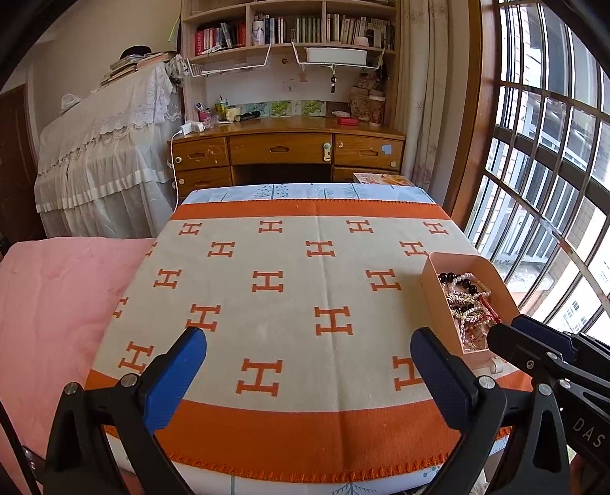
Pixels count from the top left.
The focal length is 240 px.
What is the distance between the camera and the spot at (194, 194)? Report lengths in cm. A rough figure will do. Depth: 62cm.
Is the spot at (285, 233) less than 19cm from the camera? no
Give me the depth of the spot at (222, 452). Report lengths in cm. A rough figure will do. Estimated at 16cm.
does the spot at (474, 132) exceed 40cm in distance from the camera yes
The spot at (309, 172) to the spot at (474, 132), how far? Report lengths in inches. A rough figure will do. I get 31in.
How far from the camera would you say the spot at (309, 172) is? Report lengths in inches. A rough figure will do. Looks like 46in.
